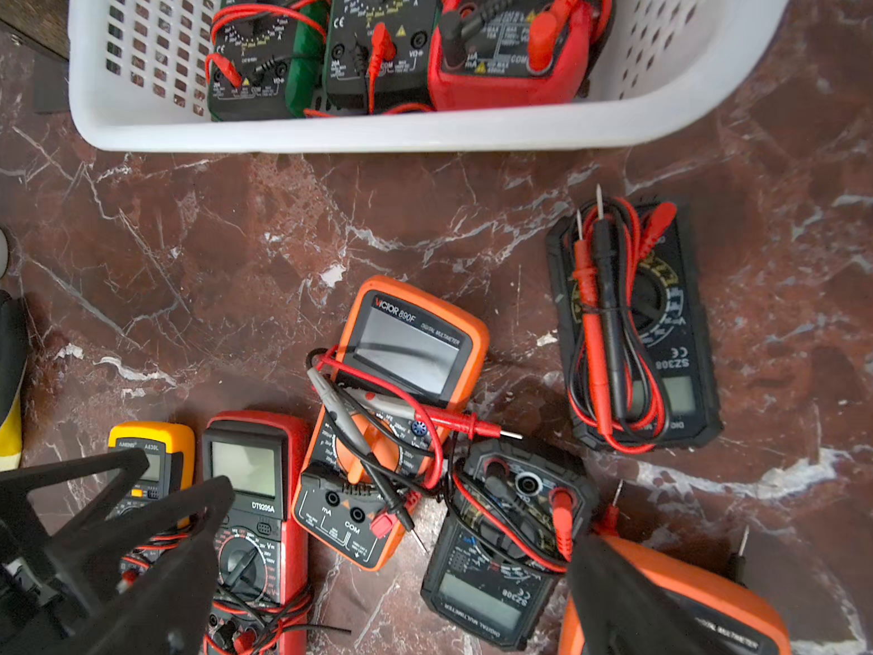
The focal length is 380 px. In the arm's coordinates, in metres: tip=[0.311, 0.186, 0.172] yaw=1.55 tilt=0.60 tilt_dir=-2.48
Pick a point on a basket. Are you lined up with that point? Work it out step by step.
Basket: pixel (684, 50)
Going straight down, the gripper lands at: (477, 439)
Error right in the image ≈ 0.079 m
Error up in the image ≈ 0.148 m
Image right, in the arm's axes = (cos(yaw), sin(yaw)) = (cos(1.55), sin(1.55)) = (0.021, 1.000)
Image up, in the arm's axes = (-sin(yaw), cos(yaw)) = (-1.000, 0.021)
Move = error right × image right + error up × image up = 0.079 × (0.021, 1.000) + 0.148 × (-1.000, 0.021) = (-0.146, 0.082) m
Goal = tip + move = (0.311, 0.186) + (-0.146, 0.082) = (0.165, 0.268) m
Length of the move = √((-0.146)² + 0.082²) = 0.167 m
Lined up (within 0.02 m)? 0.167 ≥ 0.02, so no
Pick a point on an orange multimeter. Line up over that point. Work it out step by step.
Orange multimeter: pixel (411, 339)
Going straight down, the gripper lands at: (477, 439)
Error right in the image ≈ -0.037 m
Error up in the image ≈ 0.049 m
Image right, in the arm's axes = (cos(yaw), sin(yaw)) = (cos(1.55), sin(1.55)) = (0.021, 1.000)
Image up, in the arm's axes = (-sin(yaw), cos(yaw)) = (-1.000, 0.021)
Move = error right × image right + error up × image up = -0.037 × (0.021, 1.000) + 0.049 × (-1.000, 0.021) = (-0.050, -0.036) m
Goal = tip + move = (0.311, 0.186) + (-0.050, -0.036) = (0.261, 0.150) m
Length of the move = √((-0.050)² + (-0.036)²) = 0.062 m
Lined up to begin with (within 0.02 m)? 0.062 ≥ 0.02, so no
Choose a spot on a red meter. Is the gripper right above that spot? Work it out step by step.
Red meter: pixel (254, 444)
Going straight down, the gripper lands at: (477, 439)
Error right in the image ≈ -0.165 m
Error up in the image ≈ -0.025 m
Image right, in the arm's axes = (cos(yaw), sin(yaw)) = (cos(1.55), sin(1.55)) = (0.021, 1.000)
Image up, in the arm's axes = (-sin(yaw), cos(yaw)) = (-1.000, 0.021)
Move = error right × image right + error up × image up = -0.165 × (0.021, 1.000) + (-0.025) × (-1.000, 0.021) = (0.022, -0.166) m
Goal = tip + move = (0.311, 0.186) + (0.022, -0.166) = (0.333, 0.020) m
Length of the move = √(0.022² + (-0.166)²) = 0.167 m
Lined up (within 0.02 m)? 0.167 ≥ 0.02, so no
